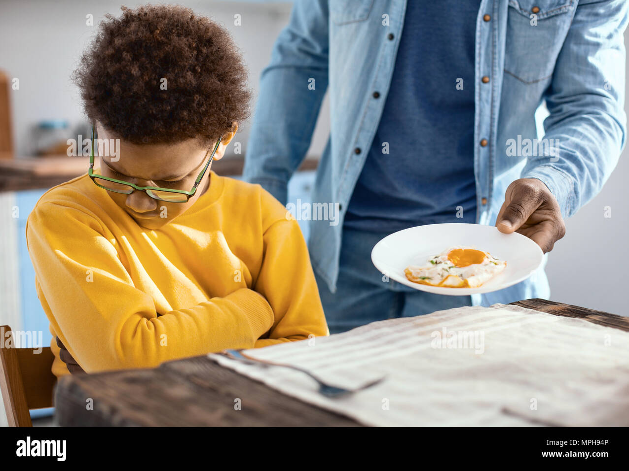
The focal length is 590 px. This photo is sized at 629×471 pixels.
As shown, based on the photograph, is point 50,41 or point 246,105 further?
point 50,41

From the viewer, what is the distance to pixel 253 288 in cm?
107

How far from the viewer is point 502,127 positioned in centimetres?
134

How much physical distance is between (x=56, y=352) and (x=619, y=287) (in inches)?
85.0

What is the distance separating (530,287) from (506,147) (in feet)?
1.06

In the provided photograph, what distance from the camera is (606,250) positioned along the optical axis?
2397 millimetres

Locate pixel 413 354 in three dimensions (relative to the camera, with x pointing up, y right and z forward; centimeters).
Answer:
(-13, 11, 64)

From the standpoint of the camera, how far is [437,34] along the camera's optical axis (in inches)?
52.1

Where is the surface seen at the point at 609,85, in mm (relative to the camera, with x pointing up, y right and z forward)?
(322, 634, 1272)

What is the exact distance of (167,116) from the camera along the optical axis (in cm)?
83

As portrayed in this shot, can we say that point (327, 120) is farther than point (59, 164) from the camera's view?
Yes

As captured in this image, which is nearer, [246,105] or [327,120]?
[246,105]

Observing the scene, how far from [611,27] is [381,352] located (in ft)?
3.41

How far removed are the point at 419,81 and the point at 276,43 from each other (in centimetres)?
45

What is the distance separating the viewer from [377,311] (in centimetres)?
143

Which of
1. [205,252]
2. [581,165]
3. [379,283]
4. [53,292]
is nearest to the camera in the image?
[53,292]

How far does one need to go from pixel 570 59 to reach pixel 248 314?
89cm

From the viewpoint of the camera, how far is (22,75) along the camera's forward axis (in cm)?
319

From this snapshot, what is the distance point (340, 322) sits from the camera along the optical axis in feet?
4.84

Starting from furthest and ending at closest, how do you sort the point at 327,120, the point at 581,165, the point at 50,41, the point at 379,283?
the point at 327,120 > the point at 50,41 > the point at 379,283 > the point at 581,165

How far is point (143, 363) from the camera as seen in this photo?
79 cm

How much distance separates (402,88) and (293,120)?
0.30m

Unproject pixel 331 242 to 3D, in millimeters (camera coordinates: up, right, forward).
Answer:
(-18, 42, 1448)
